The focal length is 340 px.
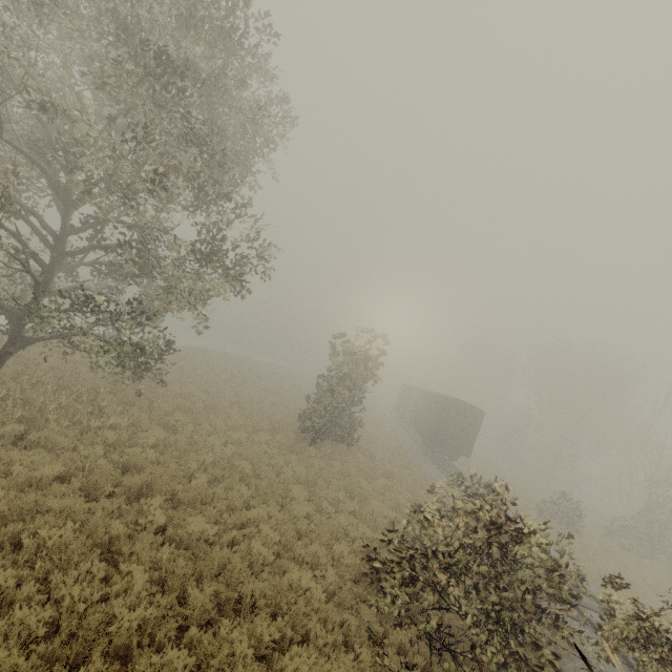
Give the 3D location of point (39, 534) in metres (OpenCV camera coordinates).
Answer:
(-5.30, 3.56, 6.01)

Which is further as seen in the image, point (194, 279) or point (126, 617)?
point (194, 279)

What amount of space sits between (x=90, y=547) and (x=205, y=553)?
2.32m

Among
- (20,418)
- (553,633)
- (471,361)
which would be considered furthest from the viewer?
(471,361)

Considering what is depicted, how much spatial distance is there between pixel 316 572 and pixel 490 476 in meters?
26.1

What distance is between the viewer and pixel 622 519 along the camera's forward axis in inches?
915

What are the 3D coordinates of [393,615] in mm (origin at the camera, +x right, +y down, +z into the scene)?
(1286, 6288, 7551)

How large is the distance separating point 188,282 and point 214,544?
7317 millimetres

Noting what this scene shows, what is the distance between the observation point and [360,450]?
826 inches

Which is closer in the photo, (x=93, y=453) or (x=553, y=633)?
(x=553, y=633)

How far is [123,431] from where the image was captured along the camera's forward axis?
37.1ft

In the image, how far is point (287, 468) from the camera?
13.1 m

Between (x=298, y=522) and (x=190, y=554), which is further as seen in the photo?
(x=298, y=522)

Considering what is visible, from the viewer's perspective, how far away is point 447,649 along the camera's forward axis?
5.93 meters

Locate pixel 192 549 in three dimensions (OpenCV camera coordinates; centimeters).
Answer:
(-311, 463, 728)

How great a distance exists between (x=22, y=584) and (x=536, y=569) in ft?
28.9

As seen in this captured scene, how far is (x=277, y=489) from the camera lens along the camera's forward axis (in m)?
11.2

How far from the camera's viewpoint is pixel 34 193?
1222 centimetres

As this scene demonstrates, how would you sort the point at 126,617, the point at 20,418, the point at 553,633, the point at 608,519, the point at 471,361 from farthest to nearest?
the point at 471,361 → the point at 608,519 → the point at 20,418 → the point at 553,633 → the point at 126,617

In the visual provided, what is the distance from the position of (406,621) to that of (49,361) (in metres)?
18.1

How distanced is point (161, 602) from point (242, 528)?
3.87 m

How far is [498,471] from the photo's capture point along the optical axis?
33.8 m
